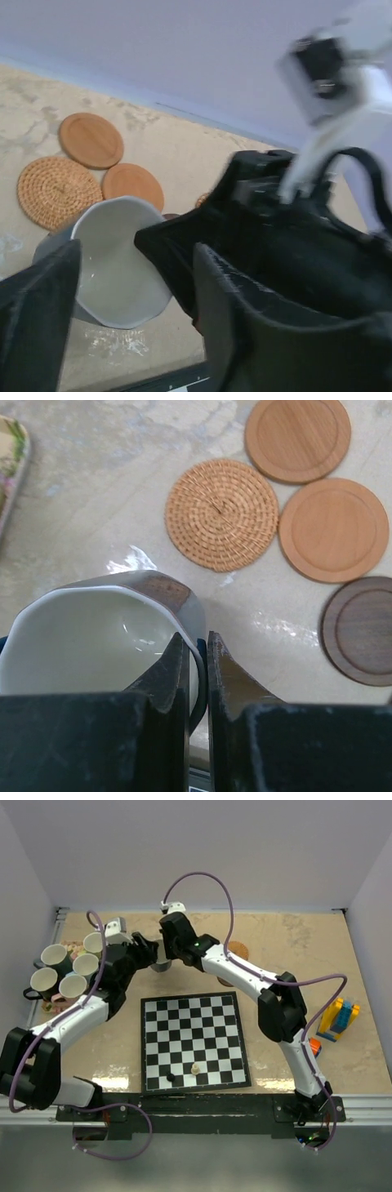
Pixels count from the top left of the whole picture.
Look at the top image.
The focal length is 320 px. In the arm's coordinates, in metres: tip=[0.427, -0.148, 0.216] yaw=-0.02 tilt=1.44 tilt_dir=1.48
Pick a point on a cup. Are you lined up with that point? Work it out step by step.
Cup: at (116, 260)
Where the gripper would land, going straight down: (42, 329)
Offset right in the picture ≈ 0.025 m
Offset up in the picture ≈ 0.032 m
Picture right, in the arm's axes = (cos(yaw), sin(yaw)) = (cos(-0.02), sin(-0.02)) = (1.000, -0.020)
Picture up, in the arm's axes = (-sin(yaw), cos(yaw)) = (0.020, 1.000)
Move = offset right × picture right + offset up × picture up = 0.025 × (1.000, -0.020) + 0.032 × (0.020, 1.000) = (0.026, 0.032) m
New position = tip + move = (0.427, -0.148) + (0.026, 0.032) = (0.453, -0.116) m
Distance to move = √(0.026² + 0.032²) = 0.041 m
Lined up (within 0.02 m)? 0.041 ≥ 0.02, so no
